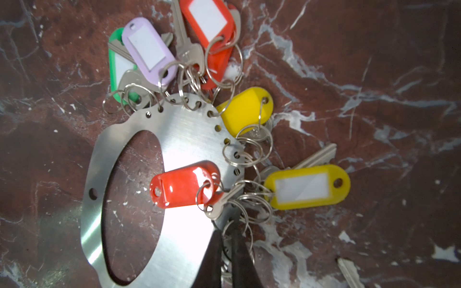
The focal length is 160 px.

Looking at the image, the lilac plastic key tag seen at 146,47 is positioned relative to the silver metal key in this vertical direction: up.
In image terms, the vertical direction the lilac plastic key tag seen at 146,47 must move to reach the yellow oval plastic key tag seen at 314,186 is down.
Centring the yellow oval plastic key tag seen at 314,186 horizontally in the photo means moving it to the left.
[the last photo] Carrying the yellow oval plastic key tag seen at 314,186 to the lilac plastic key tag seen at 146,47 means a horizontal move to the left in the frame.
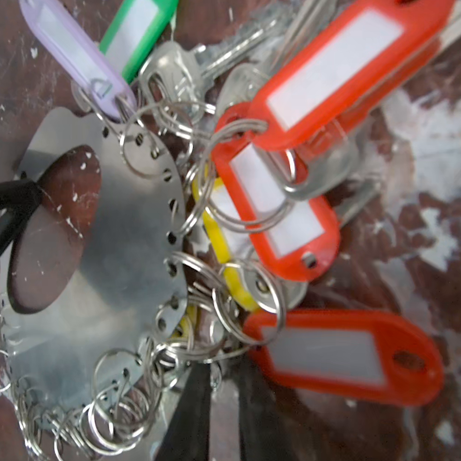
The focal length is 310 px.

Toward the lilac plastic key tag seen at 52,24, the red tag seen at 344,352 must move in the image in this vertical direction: up.
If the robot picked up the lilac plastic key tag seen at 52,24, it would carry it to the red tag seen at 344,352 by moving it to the right in the frame.
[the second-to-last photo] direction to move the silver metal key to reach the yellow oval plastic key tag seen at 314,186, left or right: right
